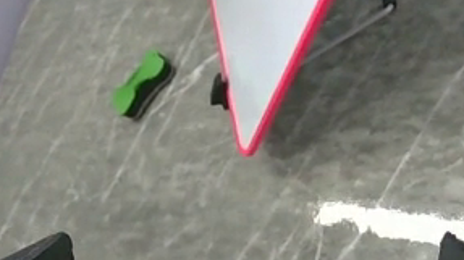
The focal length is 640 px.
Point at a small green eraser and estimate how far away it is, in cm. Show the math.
Position in the image: (130, 99)
Edges: (118, 113), (166, 58)
Size in pixels = √((166 - 118)² + (113 - 58)²) = 73 px
Physical size ≈ 7.6 cm
Depth = focal length · physical size / size in pixels = 640 · 7.6 / 73 = 66.6 cm
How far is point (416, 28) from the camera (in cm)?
49.1
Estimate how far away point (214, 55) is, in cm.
62.4
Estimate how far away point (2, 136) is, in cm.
83.0
